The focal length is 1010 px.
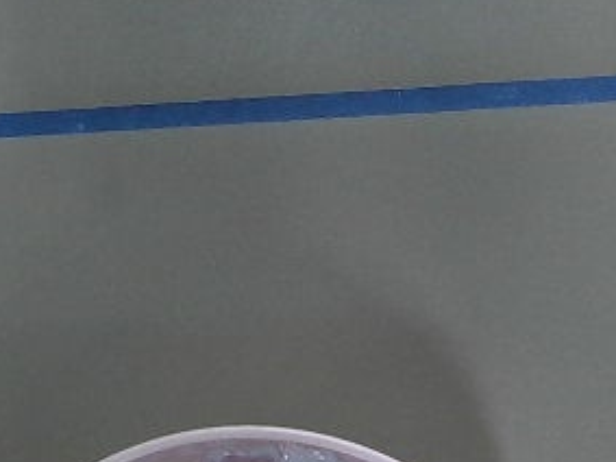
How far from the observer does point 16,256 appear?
1.320 feet

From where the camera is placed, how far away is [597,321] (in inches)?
15.58

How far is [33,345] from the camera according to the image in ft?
1.314

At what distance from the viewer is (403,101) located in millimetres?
401

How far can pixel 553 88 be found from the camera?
400 millimetres

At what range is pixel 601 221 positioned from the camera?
1.304ft

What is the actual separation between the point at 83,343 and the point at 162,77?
4.40 inches

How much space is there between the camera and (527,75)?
400 mm

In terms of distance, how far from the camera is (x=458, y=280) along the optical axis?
0.398 metres

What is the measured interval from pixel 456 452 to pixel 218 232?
125 mm

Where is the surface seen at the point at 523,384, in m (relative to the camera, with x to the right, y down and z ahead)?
(0.082, 0.059, 0.395)

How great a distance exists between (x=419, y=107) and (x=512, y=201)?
52mm

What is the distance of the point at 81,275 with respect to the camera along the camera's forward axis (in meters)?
0.401

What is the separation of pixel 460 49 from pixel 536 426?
5.86 inches

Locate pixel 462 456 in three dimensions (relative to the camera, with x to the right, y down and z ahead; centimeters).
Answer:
(5.9, 8.6, 39.4)

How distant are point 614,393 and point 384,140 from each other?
5.12 inches

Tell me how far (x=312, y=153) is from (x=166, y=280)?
7.7 cm

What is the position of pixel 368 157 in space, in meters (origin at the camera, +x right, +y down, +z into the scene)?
(0.024, -0.029, 0.400)
